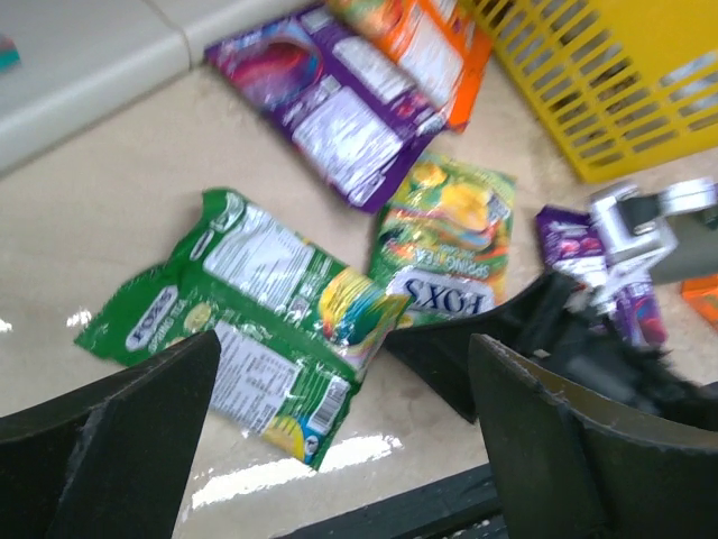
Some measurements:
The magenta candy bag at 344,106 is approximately 15.4 cm in width.
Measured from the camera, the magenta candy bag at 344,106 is 32.4 cm away.
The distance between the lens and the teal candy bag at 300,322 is 28.5 cm.
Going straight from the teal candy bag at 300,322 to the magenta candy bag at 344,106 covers 16.3 cm.
